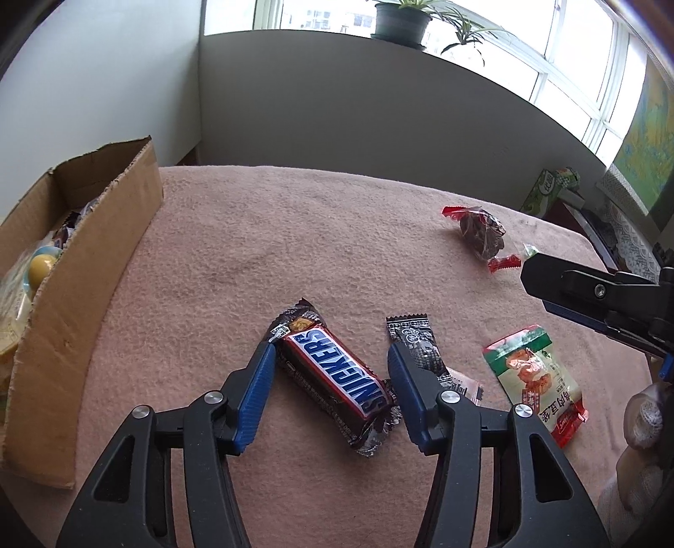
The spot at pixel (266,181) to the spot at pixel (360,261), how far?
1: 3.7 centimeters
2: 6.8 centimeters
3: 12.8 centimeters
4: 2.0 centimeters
3: 12.8 centimeters
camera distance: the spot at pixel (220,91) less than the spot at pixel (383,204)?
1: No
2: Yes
1: No
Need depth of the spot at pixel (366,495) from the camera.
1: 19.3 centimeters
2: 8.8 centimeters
2: 8.8 centimeters
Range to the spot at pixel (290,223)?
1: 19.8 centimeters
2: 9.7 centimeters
1: 19.8 centimeters
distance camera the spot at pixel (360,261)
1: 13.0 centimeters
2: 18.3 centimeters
2: 18.3 centimeters
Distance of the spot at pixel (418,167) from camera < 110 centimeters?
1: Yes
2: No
1: Yes
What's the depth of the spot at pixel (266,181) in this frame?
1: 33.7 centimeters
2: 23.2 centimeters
2: 23.2 centimeters
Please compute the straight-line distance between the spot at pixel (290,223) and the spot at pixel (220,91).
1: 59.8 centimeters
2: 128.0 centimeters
1: 59.8 centimeters
